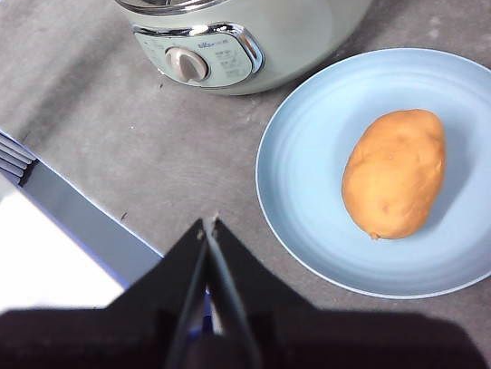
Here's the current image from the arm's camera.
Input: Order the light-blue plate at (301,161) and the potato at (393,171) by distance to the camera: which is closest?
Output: Pretty sure it's the potato.
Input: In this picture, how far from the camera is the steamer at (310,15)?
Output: Close to 322 millimetres.
